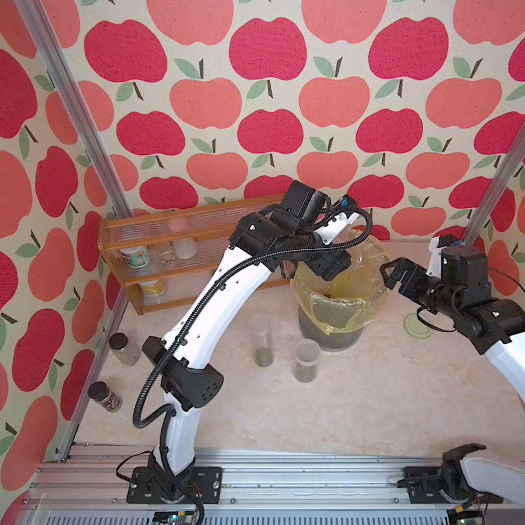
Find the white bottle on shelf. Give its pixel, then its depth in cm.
(184, 246), 96.7 cm
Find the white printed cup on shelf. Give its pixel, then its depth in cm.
(136, 257), 93.0 cm
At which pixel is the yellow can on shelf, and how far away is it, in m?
(153, 291), 1.044 m
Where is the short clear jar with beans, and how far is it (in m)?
(307, 361), 0.827 m
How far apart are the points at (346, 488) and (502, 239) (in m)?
0.86
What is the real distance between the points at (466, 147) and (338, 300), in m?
0.65
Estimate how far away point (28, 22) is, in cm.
73.4
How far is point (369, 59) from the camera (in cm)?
84.7
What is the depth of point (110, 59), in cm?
82.3
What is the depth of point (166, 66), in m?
0.84
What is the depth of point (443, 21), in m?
0.79
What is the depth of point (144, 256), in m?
0.94
